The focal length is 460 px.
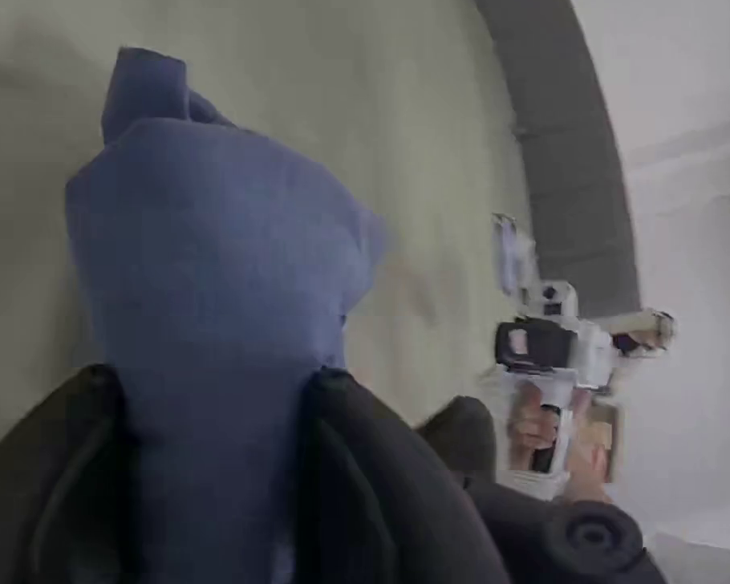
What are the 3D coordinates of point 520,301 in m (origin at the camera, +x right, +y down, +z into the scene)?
(0.360, 0.036, 1.049)

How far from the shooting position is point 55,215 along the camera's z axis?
0.441 ft

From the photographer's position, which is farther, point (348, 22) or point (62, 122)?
point (348, 22)

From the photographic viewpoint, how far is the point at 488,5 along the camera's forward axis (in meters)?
1.148

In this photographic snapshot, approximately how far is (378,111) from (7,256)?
1.164ft

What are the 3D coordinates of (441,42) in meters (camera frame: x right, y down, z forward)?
(0.154, -0.410, 0.705)

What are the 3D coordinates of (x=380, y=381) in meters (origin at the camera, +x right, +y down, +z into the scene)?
(0.015, 0.075, 0.388)

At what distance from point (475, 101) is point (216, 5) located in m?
0.767

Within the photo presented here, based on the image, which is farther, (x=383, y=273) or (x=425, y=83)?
(x=425, y=83)

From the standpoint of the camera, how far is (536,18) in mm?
1102

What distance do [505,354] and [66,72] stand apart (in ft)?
1.277

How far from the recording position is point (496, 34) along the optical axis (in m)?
1.145

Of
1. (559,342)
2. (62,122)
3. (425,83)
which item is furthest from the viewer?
(425,83)

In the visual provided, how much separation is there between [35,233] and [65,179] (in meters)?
0.025

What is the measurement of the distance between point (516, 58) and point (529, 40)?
2.68 inches

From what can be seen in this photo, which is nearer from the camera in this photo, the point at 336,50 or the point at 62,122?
the point at 62,122

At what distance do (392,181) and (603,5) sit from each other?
1.965m

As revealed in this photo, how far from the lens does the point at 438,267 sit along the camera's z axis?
21.12 inches

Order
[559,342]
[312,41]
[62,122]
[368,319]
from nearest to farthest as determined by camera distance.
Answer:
[62,122] < [312,41] < [368,319] < [559,342]

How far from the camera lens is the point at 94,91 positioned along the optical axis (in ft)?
0.470

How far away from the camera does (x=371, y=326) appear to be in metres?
0.369

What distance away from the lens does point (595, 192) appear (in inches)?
42.60

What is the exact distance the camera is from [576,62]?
107.4cm
